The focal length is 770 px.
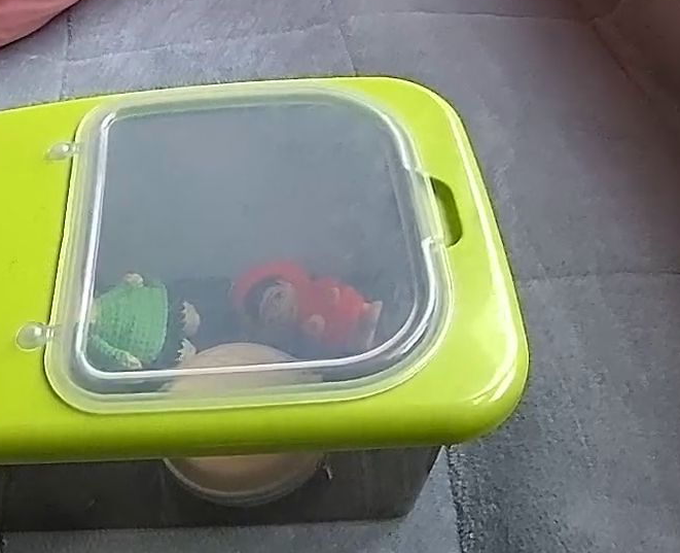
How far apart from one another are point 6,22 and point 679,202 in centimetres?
64.4

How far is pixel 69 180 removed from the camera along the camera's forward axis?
38.8cm

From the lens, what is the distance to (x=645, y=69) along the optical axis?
0.701 m

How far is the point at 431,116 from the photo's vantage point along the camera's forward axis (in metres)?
0.428

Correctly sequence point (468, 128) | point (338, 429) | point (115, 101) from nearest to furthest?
point (338, 429), point (115, 101), point (468, 128)

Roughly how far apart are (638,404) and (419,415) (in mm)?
218

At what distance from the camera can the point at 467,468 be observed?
44.5cm

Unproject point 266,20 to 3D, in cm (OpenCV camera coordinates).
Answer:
(-6.3, -26.5, 75.6)

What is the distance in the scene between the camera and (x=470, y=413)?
1.047 ft

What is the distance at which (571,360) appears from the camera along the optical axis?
1.575 ft

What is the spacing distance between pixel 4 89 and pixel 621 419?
2.022 feet

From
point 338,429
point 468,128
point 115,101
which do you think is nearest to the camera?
point 338,429

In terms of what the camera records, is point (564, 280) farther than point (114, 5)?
No

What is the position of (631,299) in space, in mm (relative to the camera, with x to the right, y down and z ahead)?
(208, 7, 516)

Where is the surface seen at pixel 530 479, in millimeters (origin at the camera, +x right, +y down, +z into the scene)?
(115, 113, 431)

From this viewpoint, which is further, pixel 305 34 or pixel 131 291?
pixel 305 34

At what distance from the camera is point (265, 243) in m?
0.364

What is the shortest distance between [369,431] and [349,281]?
0.072 m

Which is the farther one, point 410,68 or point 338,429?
point 410,68

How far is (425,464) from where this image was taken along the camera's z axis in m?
0.384

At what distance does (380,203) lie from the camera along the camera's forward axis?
38.3cm

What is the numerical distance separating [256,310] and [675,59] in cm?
54.9

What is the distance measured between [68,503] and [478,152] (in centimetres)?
41.1
